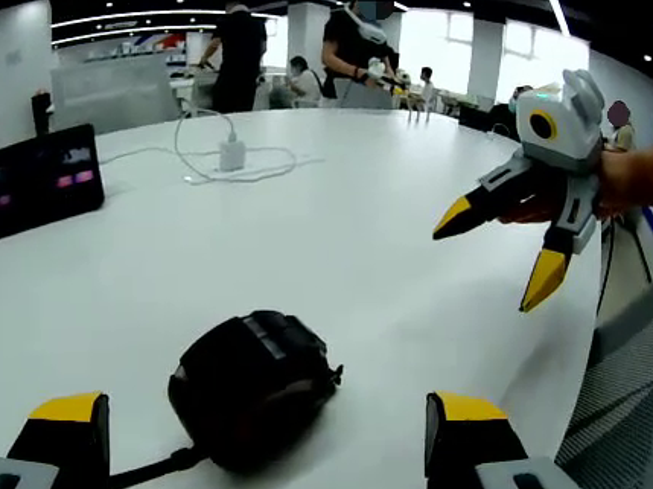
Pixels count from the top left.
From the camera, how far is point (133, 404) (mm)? 171 mm
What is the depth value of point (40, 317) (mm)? 208 mm
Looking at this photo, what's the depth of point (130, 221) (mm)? 374 mm
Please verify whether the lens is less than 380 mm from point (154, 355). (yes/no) yes
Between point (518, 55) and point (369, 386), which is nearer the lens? point (369, 386)
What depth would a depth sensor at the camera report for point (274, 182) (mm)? 534 mm
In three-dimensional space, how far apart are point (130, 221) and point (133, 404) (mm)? 282 mm
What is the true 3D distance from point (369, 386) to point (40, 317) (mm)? 303 mm
